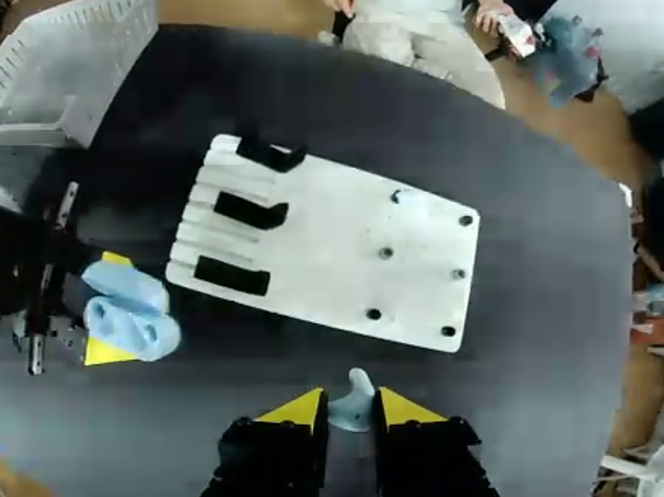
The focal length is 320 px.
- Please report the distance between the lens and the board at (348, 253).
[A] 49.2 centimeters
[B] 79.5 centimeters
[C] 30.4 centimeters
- C
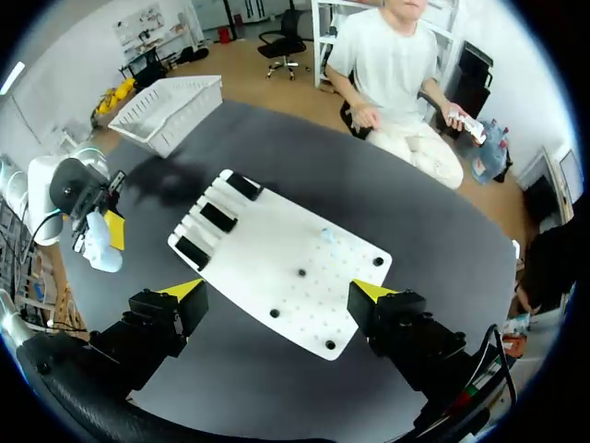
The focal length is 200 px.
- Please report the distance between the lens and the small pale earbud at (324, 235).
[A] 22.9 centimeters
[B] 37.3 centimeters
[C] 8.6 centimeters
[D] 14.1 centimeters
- A
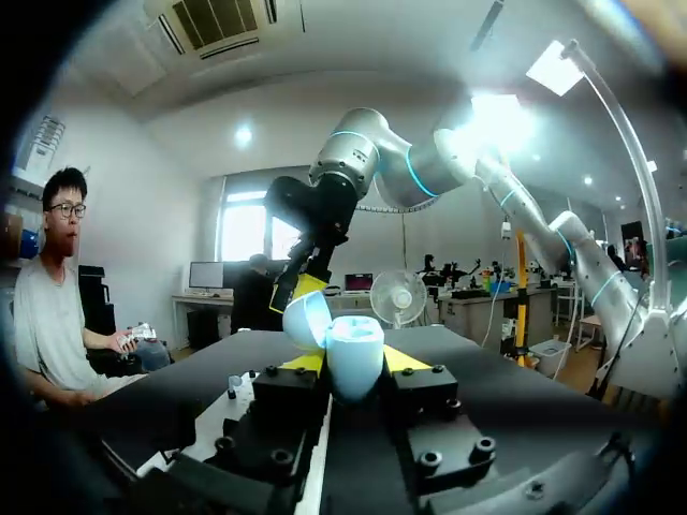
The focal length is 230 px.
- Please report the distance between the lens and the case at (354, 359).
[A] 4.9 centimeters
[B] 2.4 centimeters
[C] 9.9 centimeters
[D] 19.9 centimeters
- C
